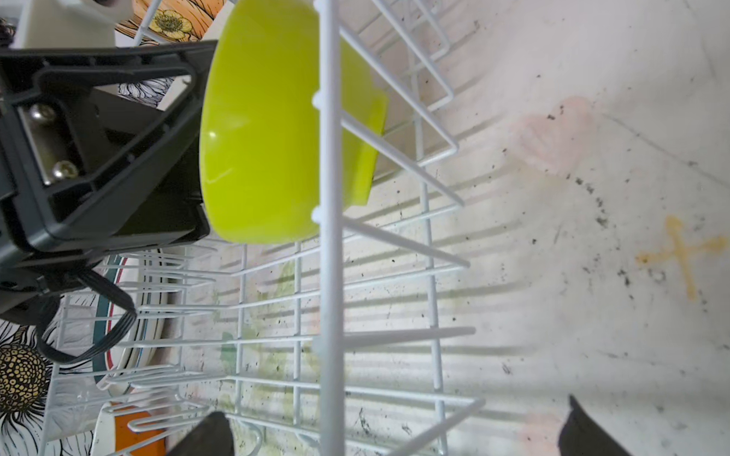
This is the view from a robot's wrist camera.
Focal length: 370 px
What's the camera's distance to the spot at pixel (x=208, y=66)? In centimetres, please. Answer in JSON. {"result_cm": 13.8}
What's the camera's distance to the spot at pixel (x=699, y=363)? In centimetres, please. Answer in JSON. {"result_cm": 11.2}
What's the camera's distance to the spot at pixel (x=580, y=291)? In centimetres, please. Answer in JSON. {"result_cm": 14.2}
